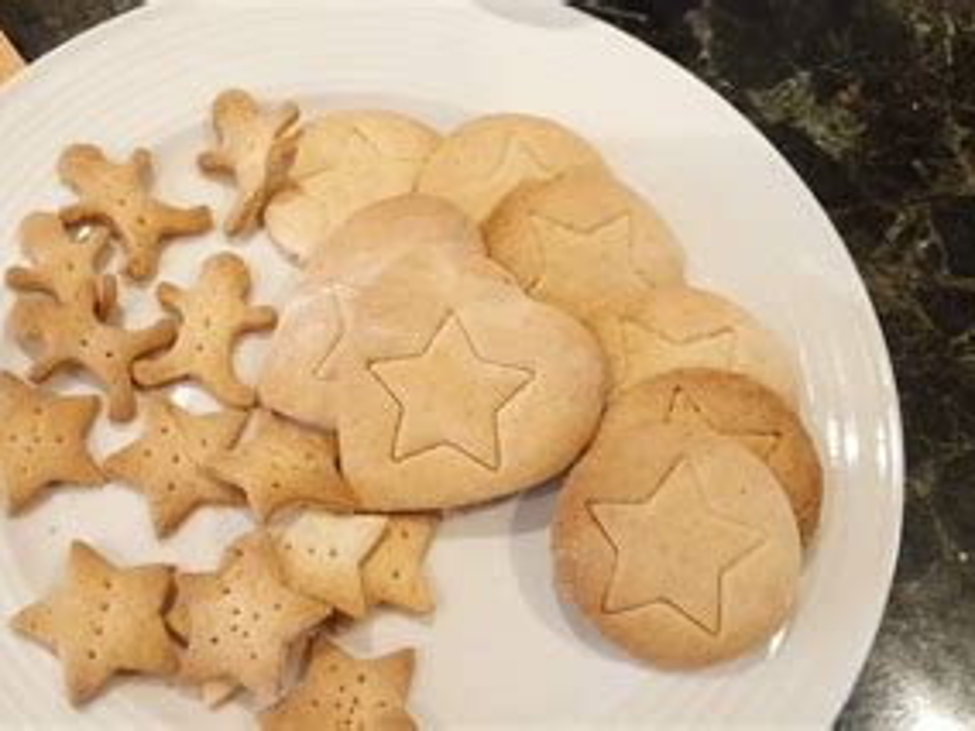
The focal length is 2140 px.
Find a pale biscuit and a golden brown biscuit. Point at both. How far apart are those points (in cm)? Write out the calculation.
Pale biscuit: pixel (465, 399), depth: about 53.1 cm
Golden brown biscuit: pixel (678, 543), depth: about 51.2 cm
Gap across the image: about 6.0 cm
Depth gap = 53.1 - 51.2 = 1.9 cm
Distance = sqrt(gap across the image^2 + depth gap^2) = sqrt(6.0^2 + 1.9^2) = 6.3 cm
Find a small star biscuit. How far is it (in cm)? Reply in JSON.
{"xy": [101, 622], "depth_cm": 52.7}
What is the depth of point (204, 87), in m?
0.608
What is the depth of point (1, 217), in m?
0.588
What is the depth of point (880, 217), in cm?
61.5
